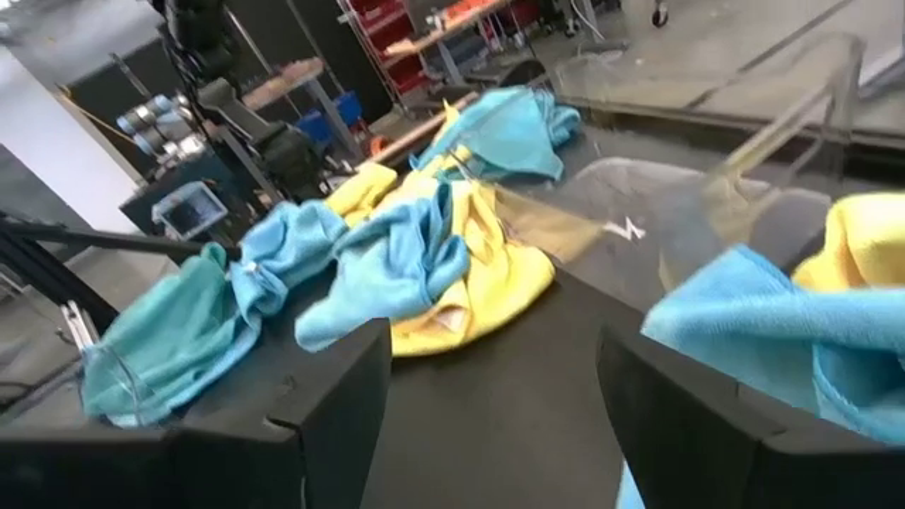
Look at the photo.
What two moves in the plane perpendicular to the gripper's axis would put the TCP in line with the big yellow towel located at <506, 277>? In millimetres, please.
Right 30 mm / down 89 mm

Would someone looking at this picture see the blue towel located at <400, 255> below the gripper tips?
No

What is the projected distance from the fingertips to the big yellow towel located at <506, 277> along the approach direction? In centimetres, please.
24.4 cm

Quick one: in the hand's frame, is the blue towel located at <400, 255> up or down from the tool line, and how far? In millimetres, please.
Down 92 mm

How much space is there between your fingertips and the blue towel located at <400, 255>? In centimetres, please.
32.3 cm

